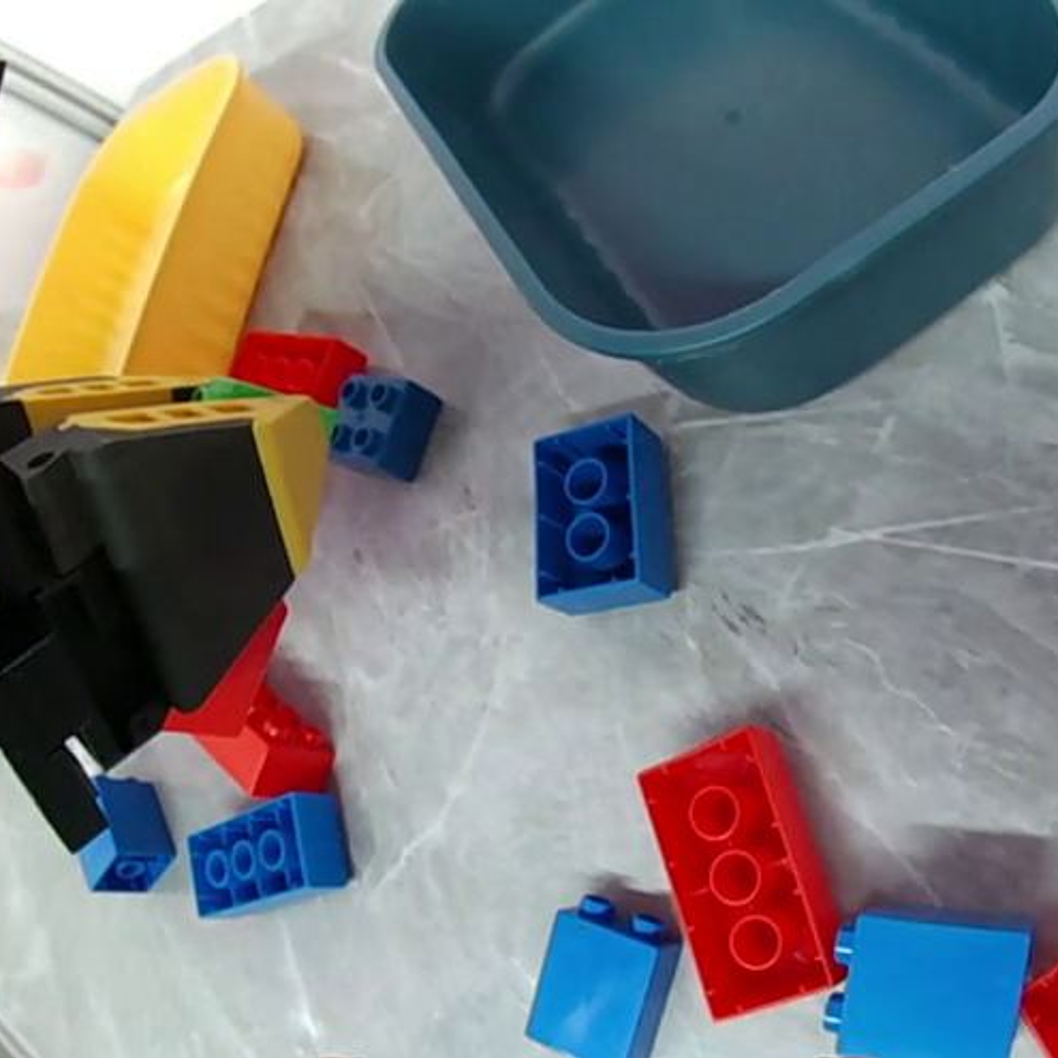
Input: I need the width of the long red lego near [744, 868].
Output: about 3.5 centimetres
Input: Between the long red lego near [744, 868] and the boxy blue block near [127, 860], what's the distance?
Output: about 25.4 centimetres
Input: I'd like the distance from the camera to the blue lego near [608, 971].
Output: about 22.1 centimetres
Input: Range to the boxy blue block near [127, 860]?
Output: about 32.6 centimetres
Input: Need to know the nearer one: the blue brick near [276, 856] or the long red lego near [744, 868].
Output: the long red lego
